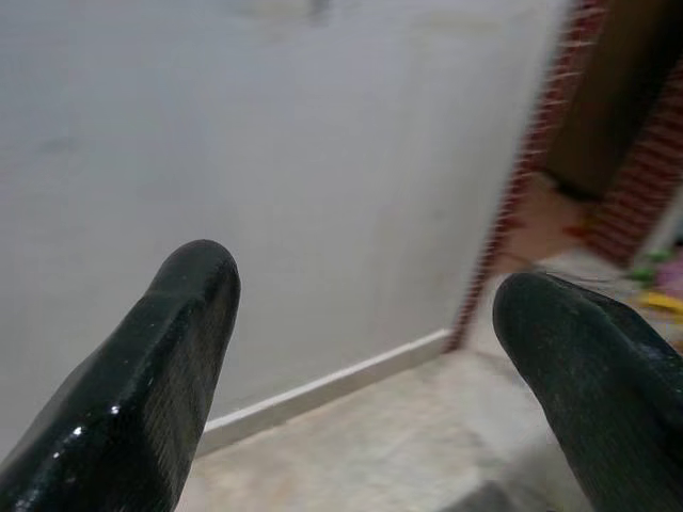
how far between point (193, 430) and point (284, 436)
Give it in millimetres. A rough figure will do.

884 millimeters

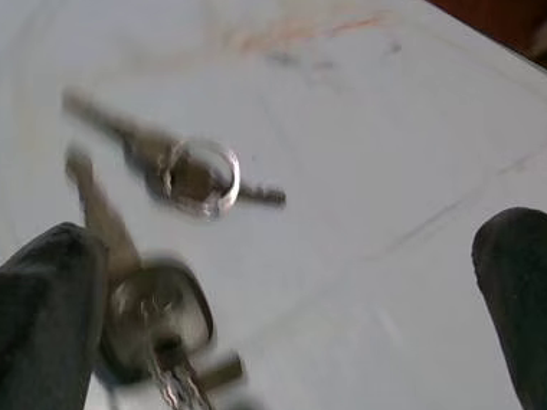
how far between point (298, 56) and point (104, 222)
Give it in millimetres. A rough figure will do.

127 millimeters

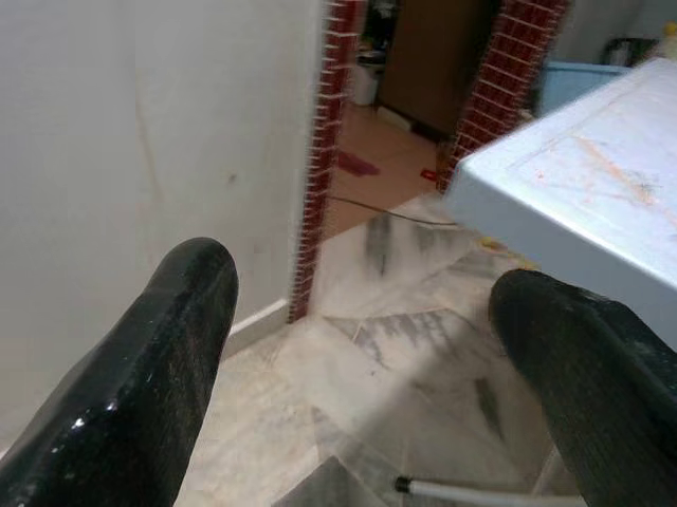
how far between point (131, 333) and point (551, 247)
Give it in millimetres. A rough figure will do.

291 millimeters

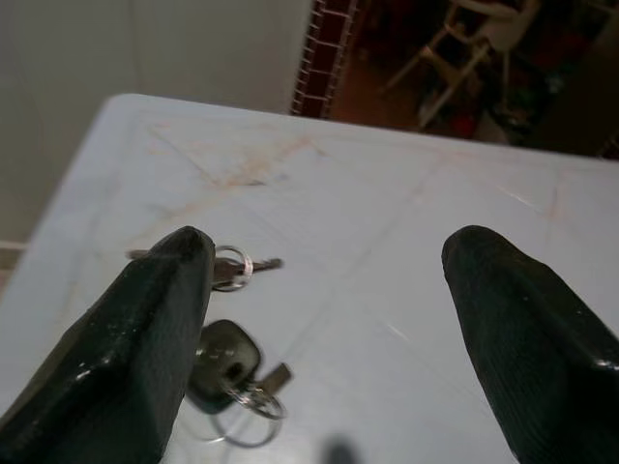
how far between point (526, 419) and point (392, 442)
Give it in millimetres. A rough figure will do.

117 millimeters

